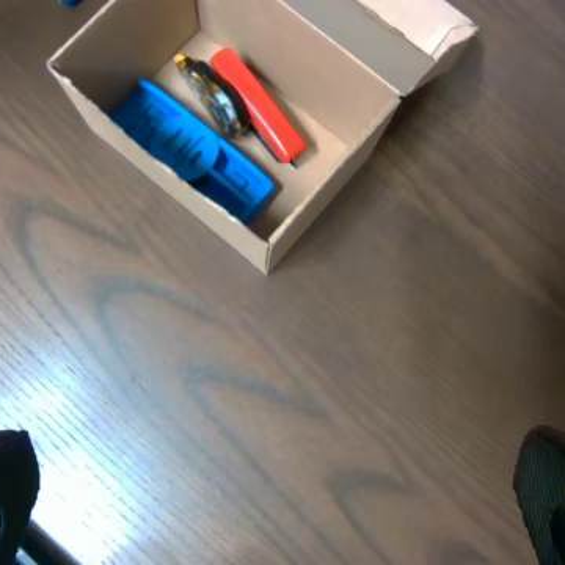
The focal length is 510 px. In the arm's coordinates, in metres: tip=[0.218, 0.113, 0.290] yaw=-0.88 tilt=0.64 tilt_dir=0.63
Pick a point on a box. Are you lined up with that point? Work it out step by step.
Box: at (341, 55)
Where the gripper would land if lowered vertically: (255, 407)
Error right in the picture ~ 0.053 m
Error up in the picture ~ 0.232 m
Picture right, in the arm's axes = (cos(yaw), sin(yaw)) = (cos(-0.88), sin(-0.88)) = (0.637, -0.771)
Picture up, in the arm's axes = (-sin(yaw), cos(yaw)) = (0.771, 0.637)
Move = error right * picture right + error up * picture up = 0.053 * (0.637, -0.771) + 0.232 * (0.771, 0.637) = (0.213, 0.107) m
Goal = tip + move = (0.218, 0.113) + (0.213, 0.107) = (0.431, 0.220) m
Distance to move = sqrt(0.213**2 + 0.107**2) = 0.238 m
Lined up (within 0.02 m)? 0.238 >= 0.02, so no
